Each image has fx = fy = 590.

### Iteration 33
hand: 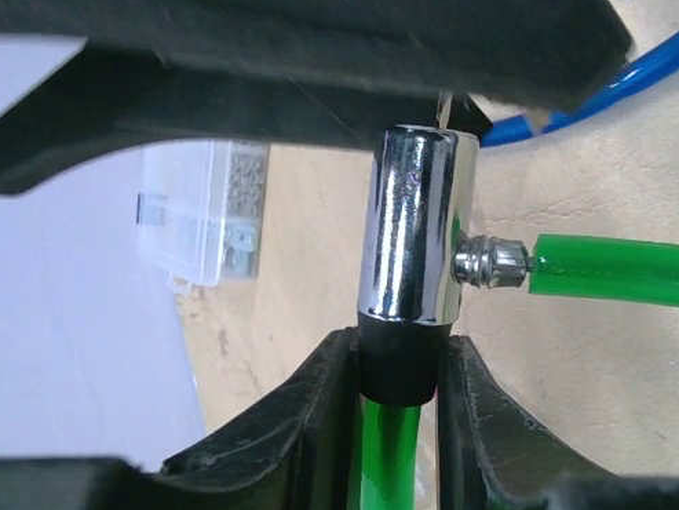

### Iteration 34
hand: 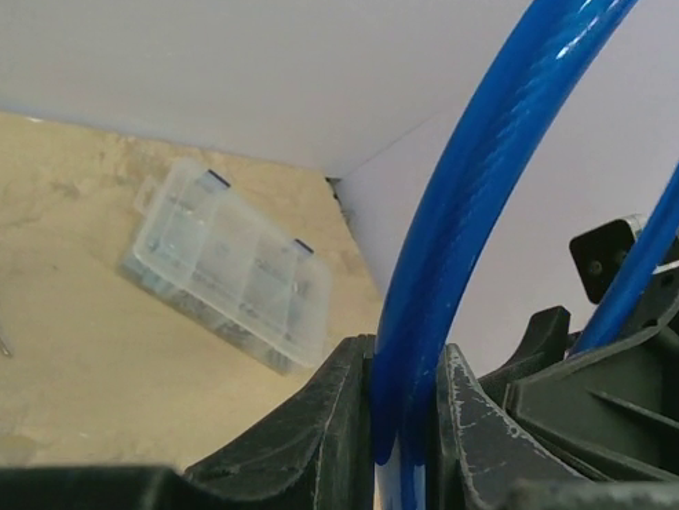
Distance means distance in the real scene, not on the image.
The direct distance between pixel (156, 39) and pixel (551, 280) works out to 0.524m.
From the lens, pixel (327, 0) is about 0.549m away.
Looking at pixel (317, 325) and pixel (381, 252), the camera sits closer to pixel (317, 325).
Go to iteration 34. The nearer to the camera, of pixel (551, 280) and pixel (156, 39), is pixel (156, 39).
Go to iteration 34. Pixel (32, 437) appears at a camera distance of 0.411m.
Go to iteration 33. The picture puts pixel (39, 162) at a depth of 0.144m.
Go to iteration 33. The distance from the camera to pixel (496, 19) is 0.072m.
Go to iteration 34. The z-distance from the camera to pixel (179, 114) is 0.624m.
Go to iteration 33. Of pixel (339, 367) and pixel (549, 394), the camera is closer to pixel (339, 367).
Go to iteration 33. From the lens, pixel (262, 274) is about 0.462m away.
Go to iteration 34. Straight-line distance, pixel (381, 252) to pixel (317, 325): 0.288m.
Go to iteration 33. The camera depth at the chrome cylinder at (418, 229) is 0.115m.
